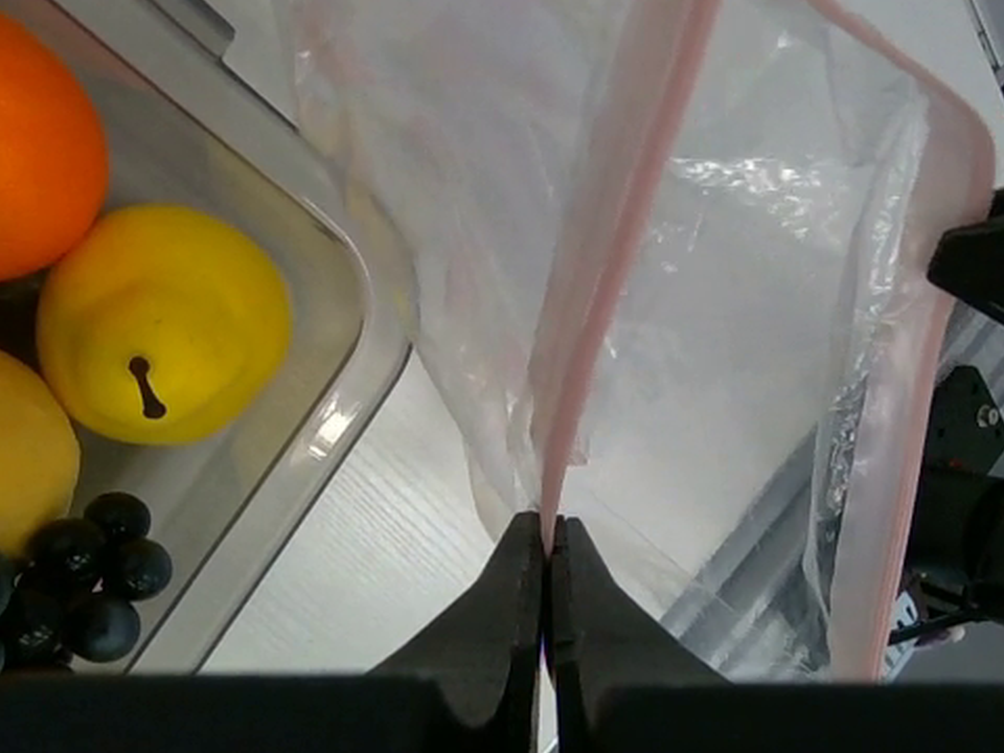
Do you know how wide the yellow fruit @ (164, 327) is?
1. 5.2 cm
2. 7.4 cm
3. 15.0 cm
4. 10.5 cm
2
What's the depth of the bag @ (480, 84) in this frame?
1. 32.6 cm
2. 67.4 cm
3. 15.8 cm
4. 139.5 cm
1
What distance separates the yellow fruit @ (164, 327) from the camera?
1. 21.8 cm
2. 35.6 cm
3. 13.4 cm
1
